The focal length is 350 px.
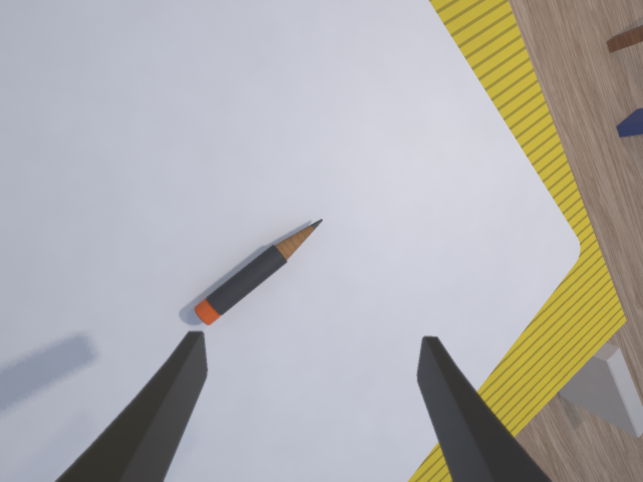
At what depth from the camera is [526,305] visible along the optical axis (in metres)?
0.311

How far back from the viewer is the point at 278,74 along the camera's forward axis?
0.714 feet

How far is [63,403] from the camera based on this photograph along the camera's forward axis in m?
0.198

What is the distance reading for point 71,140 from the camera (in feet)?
0.610

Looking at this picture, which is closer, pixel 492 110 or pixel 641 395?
pixel 492 110

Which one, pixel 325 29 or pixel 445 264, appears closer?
pixel 325 29

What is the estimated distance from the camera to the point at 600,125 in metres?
1.342

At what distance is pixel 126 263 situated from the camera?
0.201 m

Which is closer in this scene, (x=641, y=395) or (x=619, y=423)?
(x=619, y=423)

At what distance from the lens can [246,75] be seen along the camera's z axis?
8.33 inches

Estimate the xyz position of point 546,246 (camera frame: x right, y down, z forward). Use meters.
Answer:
(0.199, 0.005, 0.310)

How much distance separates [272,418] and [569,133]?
1.506 m

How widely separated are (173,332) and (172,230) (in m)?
0.063

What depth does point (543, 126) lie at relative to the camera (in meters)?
0.294

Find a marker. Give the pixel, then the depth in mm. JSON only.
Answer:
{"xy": [250, 276], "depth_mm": 211}

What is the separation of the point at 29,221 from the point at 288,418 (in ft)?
0.646

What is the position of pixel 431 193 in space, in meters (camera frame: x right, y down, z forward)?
(0.083, -0.036, 0.264)

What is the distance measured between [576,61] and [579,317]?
1.354m
